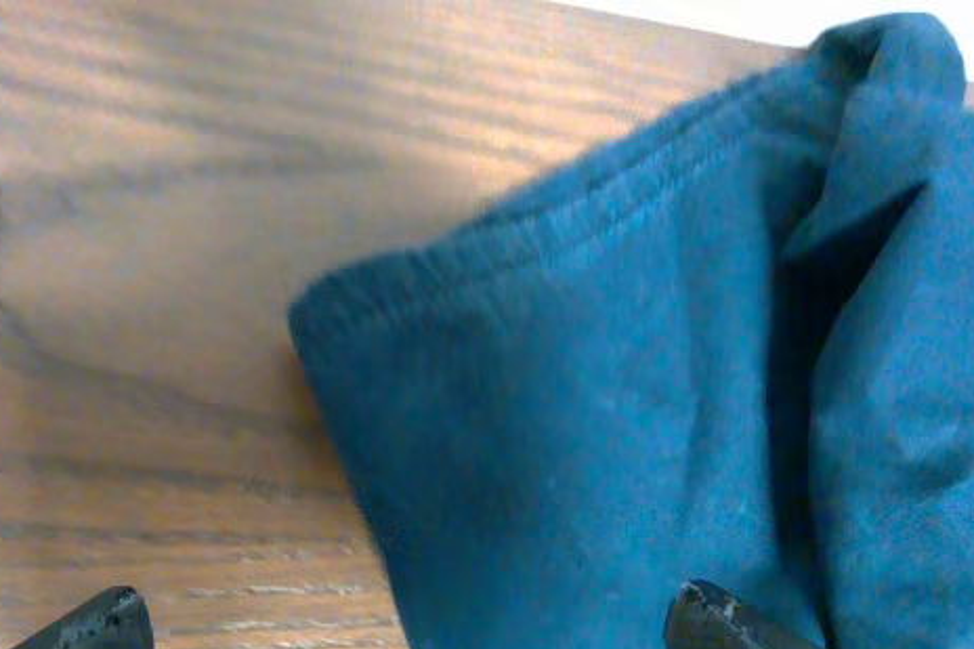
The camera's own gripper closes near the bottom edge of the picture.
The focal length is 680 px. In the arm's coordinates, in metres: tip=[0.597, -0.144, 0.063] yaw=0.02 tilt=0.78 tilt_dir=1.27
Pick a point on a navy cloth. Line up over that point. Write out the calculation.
Navy cloth: at (710, 374)
Where the gripper would land: (319, 601)
Offset right in the image ≈ 0.107 m
Offset up in the image ≈ 0.062 m
Image right, in the arm's axes = (cos(yaw), sin(yaw)) = (cos(0.02), sin(0.02)) = (1.000, 0.020)
Image up, in the arm's axes = (-sin(yaw), cos(yaw)) = (-0.020, 1.000)
Move = offset right × image right + offset up × image up = 0.107 × (1.000, 0.020) + 0.062 × (-0.020, 1.000) = (0.106, 0.064) m
Target = tip + move = (0.597, -0.144) + (0.106, 0.064) = (0.703, -0.080) m
Length of the move = √(0.106² + 0.064²) = 0.124 m
Lined up before moving (within 0.02 m)? 0.124 ≥ 0.02, so no
